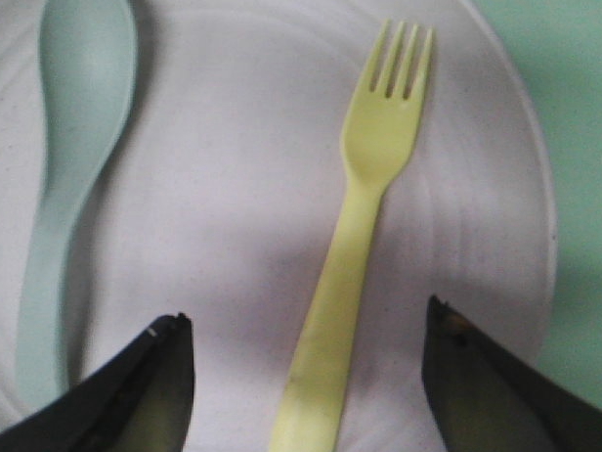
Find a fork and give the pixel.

[354, 250]

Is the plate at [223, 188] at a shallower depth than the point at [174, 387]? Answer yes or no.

No.

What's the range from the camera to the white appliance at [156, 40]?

I can't spot any white appliance.

